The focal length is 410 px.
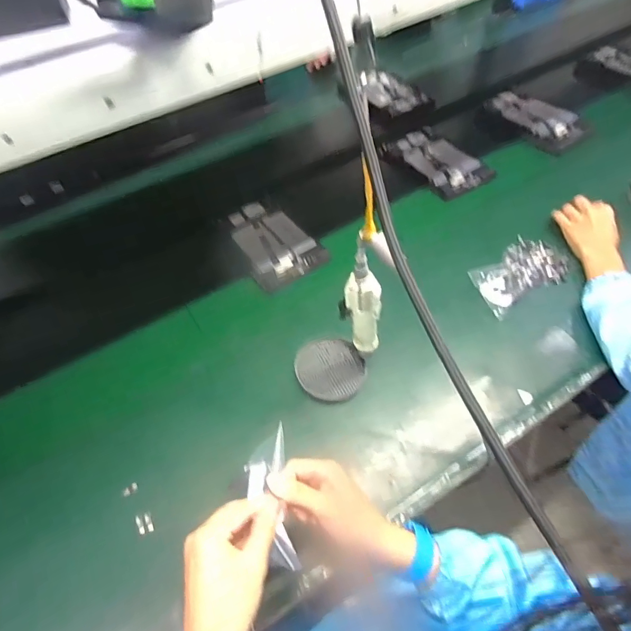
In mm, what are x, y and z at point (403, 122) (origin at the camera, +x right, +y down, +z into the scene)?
(224, -504, 1094)

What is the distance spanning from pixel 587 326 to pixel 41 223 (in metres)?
1.189

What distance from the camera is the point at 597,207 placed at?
77.0 centimetres

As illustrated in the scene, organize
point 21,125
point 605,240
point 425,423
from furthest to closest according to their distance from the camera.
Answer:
point 605,240
point 425,423
point 21,125

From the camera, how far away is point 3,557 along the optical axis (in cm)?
61.9

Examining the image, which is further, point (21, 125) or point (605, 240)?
point (605, 240)

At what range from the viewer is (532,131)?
3.390ft

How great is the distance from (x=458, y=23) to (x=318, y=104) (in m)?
0.706

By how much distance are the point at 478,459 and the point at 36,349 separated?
42.11 inches

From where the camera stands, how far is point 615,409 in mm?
797

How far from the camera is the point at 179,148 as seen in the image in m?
1.088

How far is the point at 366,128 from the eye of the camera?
0.644ft

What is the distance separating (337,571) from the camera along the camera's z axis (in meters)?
0.621

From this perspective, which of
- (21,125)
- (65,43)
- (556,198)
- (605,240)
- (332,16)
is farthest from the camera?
(556,198)

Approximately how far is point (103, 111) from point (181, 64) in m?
0.085

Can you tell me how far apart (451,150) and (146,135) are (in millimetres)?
764

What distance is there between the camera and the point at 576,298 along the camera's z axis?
2.367ft

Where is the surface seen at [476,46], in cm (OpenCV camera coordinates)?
(59.5, -100.5, 158.5)

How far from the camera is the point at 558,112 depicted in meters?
1.048

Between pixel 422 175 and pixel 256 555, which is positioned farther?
pixel 422 175

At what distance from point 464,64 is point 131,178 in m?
1.366

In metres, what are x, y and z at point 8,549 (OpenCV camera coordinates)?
(-0.501, 0.380, 0.627)

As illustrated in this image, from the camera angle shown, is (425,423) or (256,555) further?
(425,423)
